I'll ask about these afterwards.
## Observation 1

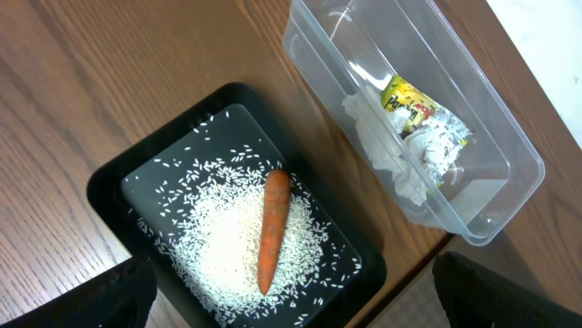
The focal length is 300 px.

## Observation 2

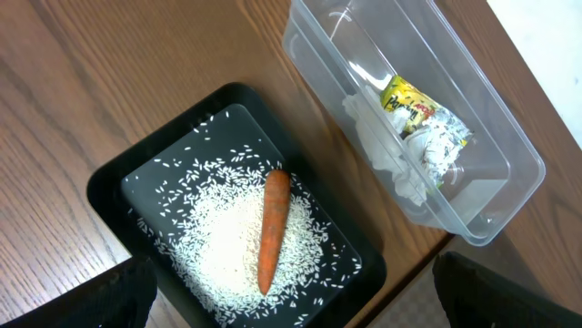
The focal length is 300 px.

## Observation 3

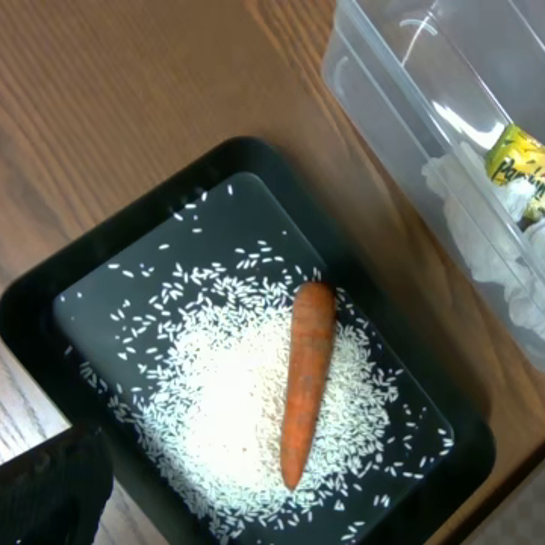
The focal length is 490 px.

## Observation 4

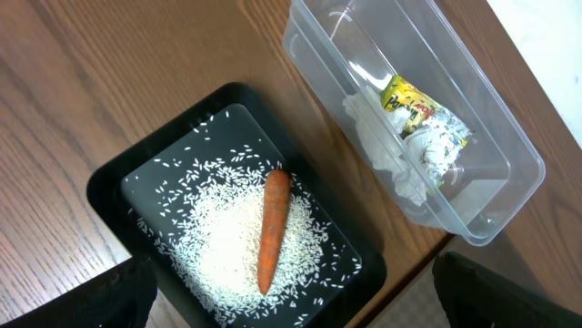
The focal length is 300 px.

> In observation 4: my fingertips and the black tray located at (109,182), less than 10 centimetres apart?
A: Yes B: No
B: No
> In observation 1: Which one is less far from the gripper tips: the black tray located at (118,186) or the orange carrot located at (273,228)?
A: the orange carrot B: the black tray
A: the orange carrot
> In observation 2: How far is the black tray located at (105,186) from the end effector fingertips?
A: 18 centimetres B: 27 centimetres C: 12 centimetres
B: 27 centimetres
